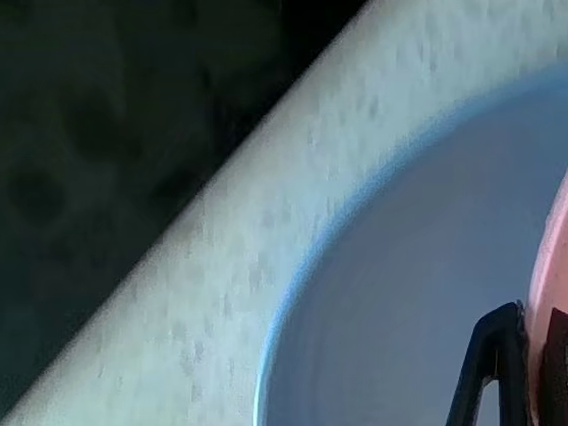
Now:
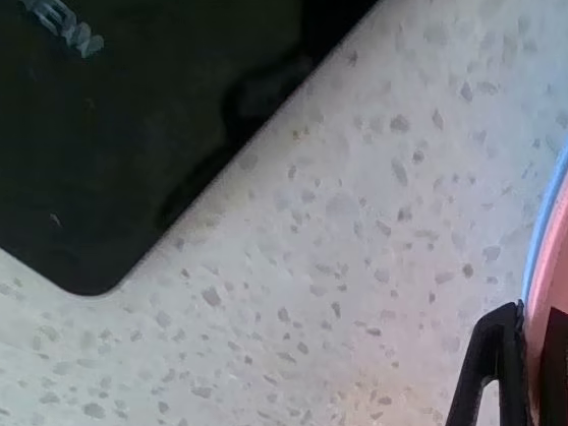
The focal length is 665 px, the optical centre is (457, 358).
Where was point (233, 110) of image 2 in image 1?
[44, 335]
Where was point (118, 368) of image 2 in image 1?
out of view
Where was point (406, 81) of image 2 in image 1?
[180, 300]
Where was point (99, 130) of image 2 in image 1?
out of view
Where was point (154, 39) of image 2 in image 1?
out of view
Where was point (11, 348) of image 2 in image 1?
out of view
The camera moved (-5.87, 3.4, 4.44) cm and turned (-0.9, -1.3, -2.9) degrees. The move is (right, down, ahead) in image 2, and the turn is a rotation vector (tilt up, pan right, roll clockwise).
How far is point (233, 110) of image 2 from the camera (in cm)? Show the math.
Match in image 1: (44, 335)
Lens distortion: small
Corrected for the turn = (44, 335) rotated by (0.9, 1.3, 2.9) degrees = (66, 305)
Parallax in y = 305 − 110 = 195 px
Pixels from centre = 305 − 358 = -53 px
Depth = (focal length × move down − pixels from centre × move ahead) ÷ parallax = (665 × 3.4 − (-53) × 4.44) ÷ 195 = (2261 − (-235.32)) ÷ 195 = 2496.32 ÷ 195 = 12.8 cm
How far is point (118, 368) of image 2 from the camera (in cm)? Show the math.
Match in image 1: out of view, so can't triangulate
Depth by eye ≈ 15.5 cm
